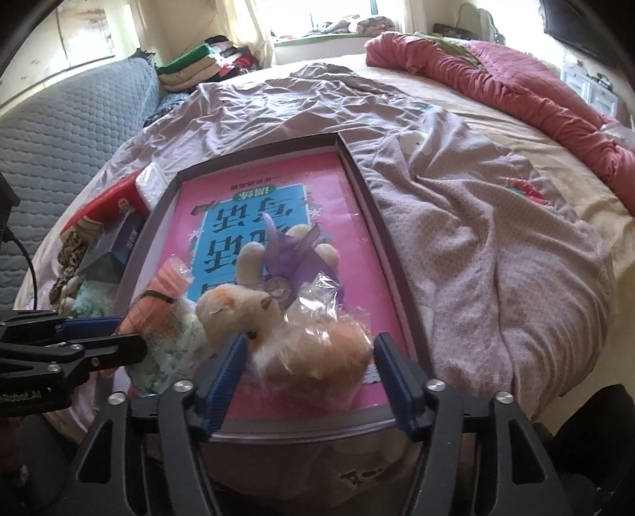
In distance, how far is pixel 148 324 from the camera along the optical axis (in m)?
0.123

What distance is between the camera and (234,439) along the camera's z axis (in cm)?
9.6

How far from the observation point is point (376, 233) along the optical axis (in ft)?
0.619

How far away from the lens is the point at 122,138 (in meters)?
0.837

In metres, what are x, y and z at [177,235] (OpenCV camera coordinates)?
(-0.154, -0.026, 0.241)

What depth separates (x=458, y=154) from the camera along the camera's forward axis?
256 millimetres

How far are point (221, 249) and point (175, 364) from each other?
0.385 feet

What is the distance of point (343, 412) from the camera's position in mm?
116

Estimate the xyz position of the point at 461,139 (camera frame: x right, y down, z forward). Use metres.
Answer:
(0.199, -0.168, 0.273)

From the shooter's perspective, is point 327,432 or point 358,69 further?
point 358,69

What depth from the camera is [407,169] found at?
23.7 centimetres

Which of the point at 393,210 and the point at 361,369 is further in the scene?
the point at 393,210

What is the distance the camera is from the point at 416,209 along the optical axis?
18.8 cm

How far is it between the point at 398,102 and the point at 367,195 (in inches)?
15.36

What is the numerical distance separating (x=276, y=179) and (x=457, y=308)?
0.754 feet

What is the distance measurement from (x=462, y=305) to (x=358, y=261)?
8.5 centimetres

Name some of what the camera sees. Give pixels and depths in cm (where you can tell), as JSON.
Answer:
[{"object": "wide bed", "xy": [456, 167], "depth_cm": 25.2}, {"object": "pink quilt", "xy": [517, 91]}, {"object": "grey quilted sofa", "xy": [69, 131]}, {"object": "window", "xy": [337, 11]}, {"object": "rumpled mauve sheet", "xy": [276, 115], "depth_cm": 47.1}]

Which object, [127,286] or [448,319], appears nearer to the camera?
[448,319]
